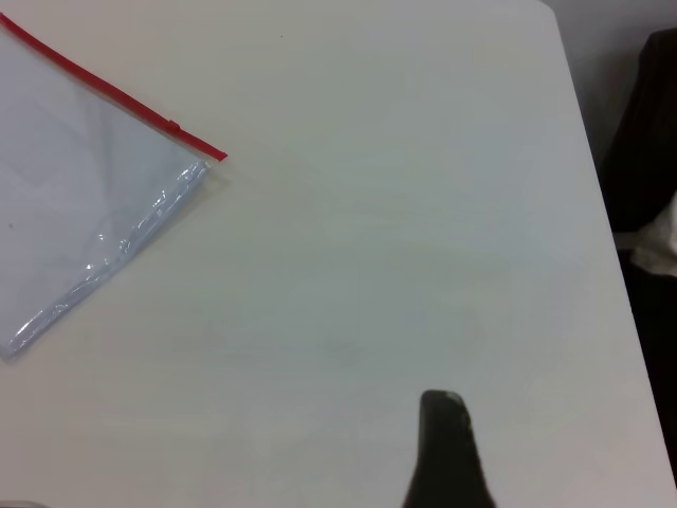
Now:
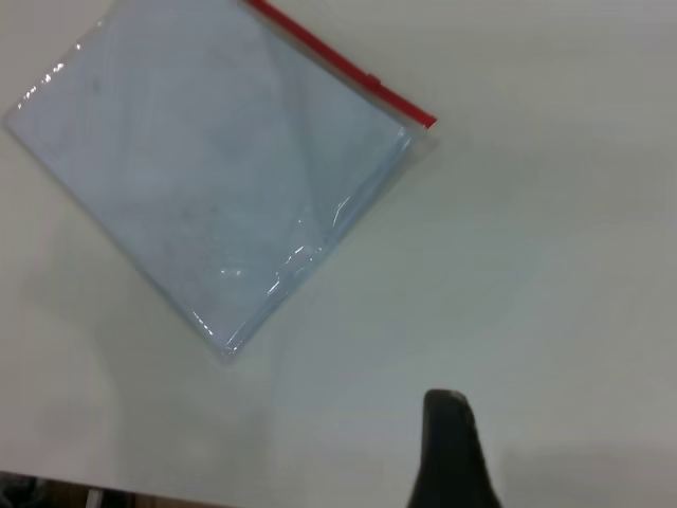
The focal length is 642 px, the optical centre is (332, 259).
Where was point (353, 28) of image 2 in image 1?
[157, 89]
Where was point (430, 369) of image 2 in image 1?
[215, 357]
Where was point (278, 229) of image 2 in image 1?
[75, 241]
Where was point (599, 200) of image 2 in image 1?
[355, 223]
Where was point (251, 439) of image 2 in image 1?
[28, 435]
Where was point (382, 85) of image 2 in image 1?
[181, 129]
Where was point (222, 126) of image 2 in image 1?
[25, 155]
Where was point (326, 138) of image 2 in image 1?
[127, 169]
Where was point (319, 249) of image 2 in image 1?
[116, 259]
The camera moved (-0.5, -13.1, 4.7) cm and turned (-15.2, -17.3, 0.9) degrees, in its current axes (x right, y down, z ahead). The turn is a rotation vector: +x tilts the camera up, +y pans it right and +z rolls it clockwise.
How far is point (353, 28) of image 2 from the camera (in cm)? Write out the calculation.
In image 1: (157, 89)
Lens distortion: small
Corrected for the turn = (157, 89) rotated by (15.2, 17.3, -0.9) degrees = (344, -101)
Disparity in y = -101 − 28 = -129 px
Pixels from centre = -101 − 259 = -360 px
Depth = (focal length × move down − pixels from centre × move ahead) ÷ disparity = (642 × (-13.1) − (-360) × 4.7) ÷ (-129) = (-8410.2 − (-1692)) ÷ (-129) = -6718.2 ÷ (-129) = 52.1 cm
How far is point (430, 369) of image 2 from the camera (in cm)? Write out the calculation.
In image 1: (215, 357)
Lens distortion: small
Corrected for the turn = (215, 357) rotated by (15.2, 17.3, -0.9) degrees = (412, 184)
Disparity in y = 184 − 369 = -185 px
Pixels from centre = 184 − 259 = -75 px
Depth = (focal length × move down − pixels from centre × move ahead) ÷ disparity = (642 × (-13.1) − (-75) × 4.7) ÷ (-185) = (-8410.2 − (-352.5)) ÷ (-185) = -8057.7 ÷ (-185) = 43.6 cm
